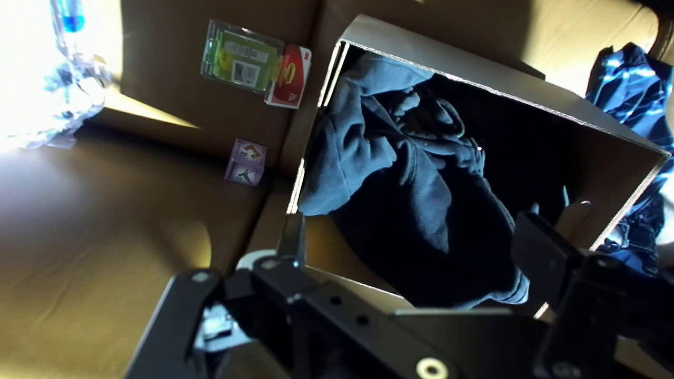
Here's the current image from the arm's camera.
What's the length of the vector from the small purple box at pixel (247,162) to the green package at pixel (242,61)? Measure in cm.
Somewhere around 18.4 centimetres.
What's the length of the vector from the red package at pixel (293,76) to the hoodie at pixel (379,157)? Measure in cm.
Somewhere around 32.1 centimetres.
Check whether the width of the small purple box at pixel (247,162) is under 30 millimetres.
No
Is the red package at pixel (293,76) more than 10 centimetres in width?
No
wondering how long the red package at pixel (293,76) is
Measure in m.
That's around 0.112 metres.
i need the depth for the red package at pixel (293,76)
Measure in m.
Close to 0.698 metres.
